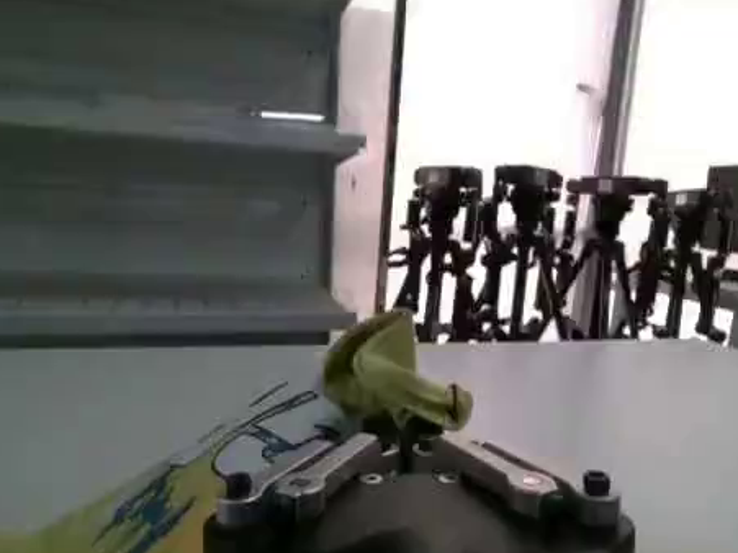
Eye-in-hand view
<question>Is the separation between point (421, 112) and the camera under 0.9 m? (yes/no)</question>
<answer>No.</answer>
<question>Is the separation between point (90, 398) and the camera under 1 m? (yes/no)</question>
<answer>Yes.</answer>
<question>Is the separation between point (306, 169) and the camera under 0.8 m? (yes/no)</question>
<answer>No.</answer>
<question>Is the separation between point (539, 139) and the camera under 0.8 m? (yes/no)</question>
<answer>No.</answer>
<question>Is the separation between point (297, 285) and the camera under 3 m? (yes/no)</question>
<answer>Yes.</answer>
<question>Is the separation between point (40, 195) and the camera under 3 m? (yes/no)</question>
<answer>Yes.</answer>
